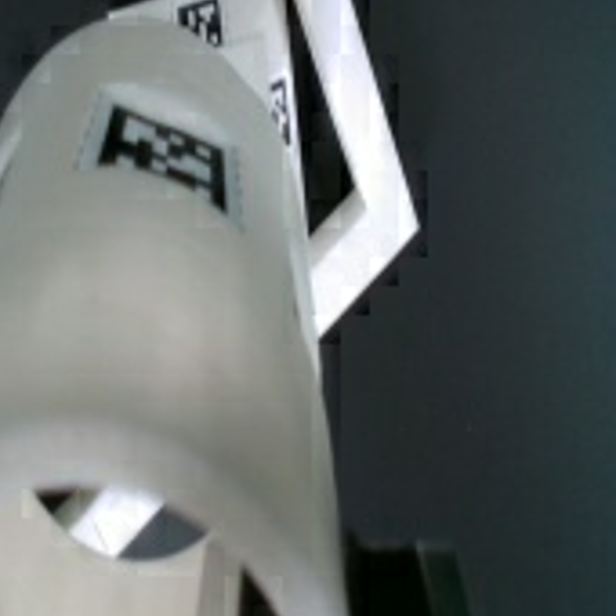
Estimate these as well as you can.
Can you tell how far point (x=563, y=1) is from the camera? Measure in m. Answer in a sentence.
The distance between the lens and point (x=563, y=1) is 0.31 metres.
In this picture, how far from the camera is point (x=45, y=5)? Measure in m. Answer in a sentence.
The estimated depth of point (x=45, y=5) from the camera is 0.28 metres.
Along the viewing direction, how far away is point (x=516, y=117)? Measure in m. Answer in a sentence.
In camera coordinates, point (x=516, y=117) has a depth of 0.32 metres.
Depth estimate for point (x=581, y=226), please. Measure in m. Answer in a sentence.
The scene depth at point (x=581, y=226) is 0.34 metres.
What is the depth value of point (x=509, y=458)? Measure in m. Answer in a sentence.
Point (x=509, y=458) lies at roughly 0.36 metres from the camera.
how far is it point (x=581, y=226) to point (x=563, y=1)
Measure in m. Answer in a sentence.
The 3D distance between point (x=581, y=226) and point (x=563, y=1) comes to 0.07 metres.
